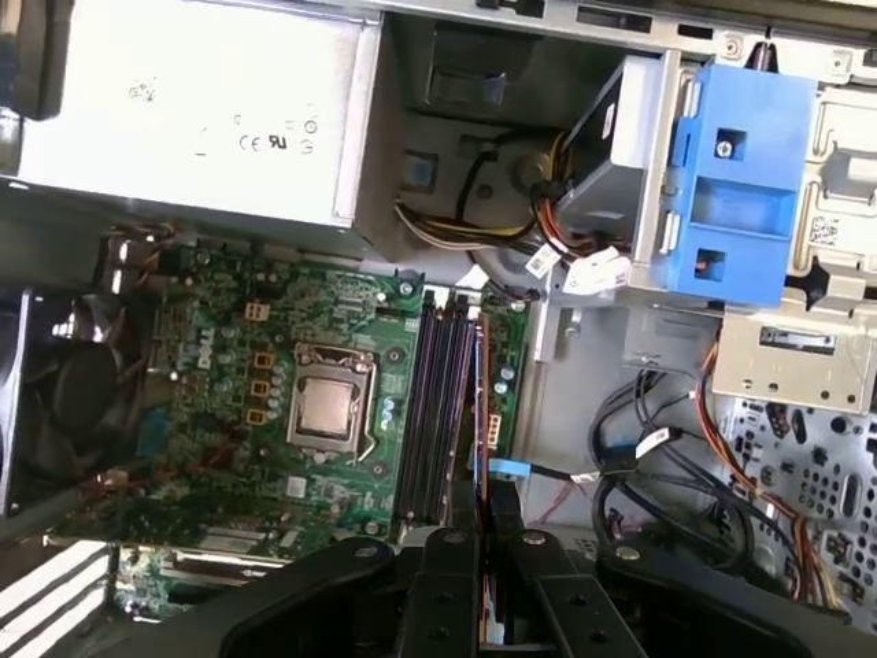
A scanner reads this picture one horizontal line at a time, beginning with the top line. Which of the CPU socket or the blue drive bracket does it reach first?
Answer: the blue drive bracket
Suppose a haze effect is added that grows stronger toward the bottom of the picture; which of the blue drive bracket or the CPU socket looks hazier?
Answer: the CPU socket
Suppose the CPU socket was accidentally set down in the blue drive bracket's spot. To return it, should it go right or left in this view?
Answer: left
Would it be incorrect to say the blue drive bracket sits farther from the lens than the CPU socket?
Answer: yes
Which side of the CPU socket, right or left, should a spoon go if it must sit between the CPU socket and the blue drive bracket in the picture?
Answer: right
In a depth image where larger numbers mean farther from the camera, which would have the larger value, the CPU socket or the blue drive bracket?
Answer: the CPU socket
